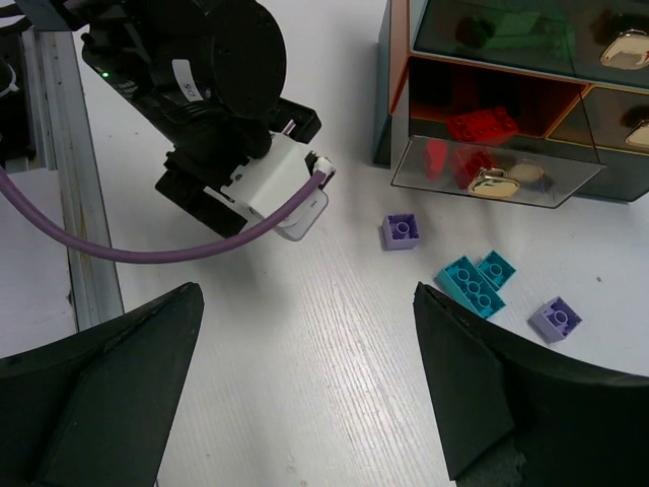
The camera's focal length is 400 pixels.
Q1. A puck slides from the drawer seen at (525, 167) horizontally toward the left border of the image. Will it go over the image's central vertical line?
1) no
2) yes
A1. 2

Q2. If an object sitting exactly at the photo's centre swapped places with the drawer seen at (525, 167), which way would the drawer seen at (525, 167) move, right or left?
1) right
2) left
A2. 2

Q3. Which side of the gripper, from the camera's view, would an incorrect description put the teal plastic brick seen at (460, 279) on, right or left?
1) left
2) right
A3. 1

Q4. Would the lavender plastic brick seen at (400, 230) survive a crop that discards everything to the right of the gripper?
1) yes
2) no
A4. 2

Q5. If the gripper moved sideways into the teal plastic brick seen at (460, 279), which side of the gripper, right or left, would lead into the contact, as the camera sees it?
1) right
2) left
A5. 1

